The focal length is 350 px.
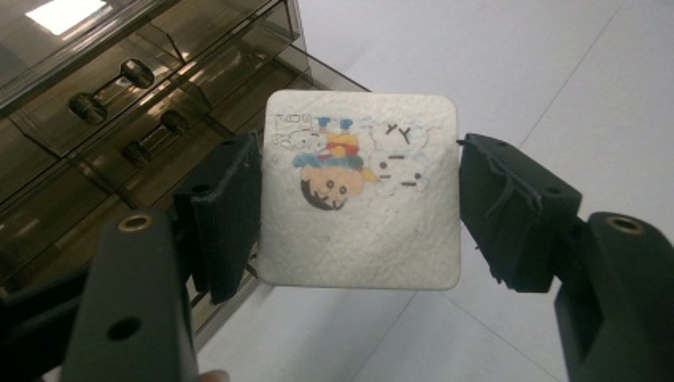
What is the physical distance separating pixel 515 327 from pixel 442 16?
9.42 inches

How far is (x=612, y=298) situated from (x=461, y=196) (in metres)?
0.053

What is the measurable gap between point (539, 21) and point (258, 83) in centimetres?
22.9

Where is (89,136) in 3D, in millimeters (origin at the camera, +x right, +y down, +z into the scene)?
(-110, -24, 152)

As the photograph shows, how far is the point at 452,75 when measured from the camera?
252 mm

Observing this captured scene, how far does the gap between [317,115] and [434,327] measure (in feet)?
0.405

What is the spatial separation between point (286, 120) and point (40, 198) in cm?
12.5

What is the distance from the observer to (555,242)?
7.5 cm

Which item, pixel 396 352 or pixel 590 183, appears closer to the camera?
pixel 396 352

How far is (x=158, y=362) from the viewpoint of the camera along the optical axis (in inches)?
1.83

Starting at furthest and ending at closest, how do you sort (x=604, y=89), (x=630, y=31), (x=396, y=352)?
(x=630, y=31) > (x=604, y=89) > (x=396, y=352)

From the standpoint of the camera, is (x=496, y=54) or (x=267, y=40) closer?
(x=267, y=40)

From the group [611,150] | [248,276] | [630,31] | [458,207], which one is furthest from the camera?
[630,31]

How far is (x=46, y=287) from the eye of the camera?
0.066 metres

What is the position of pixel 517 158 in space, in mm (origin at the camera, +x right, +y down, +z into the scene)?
(47, -8, 89)

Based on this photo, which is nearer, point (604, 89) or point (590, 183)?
point (590, 183)

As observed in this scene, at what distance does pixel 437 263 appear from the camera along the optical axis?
0.340ft

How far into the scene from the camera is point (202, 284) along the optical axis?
81 millimetres

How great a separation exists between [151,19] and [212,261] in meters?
0.123

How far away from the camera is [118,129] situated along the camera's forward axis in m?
0.160

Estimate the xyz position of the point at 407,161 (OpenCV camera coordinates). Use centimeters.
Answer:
(2.3, -0.9, 11.0)

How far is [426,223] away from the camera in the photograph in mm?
106

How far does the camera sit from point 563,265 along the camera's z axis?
7.3cm
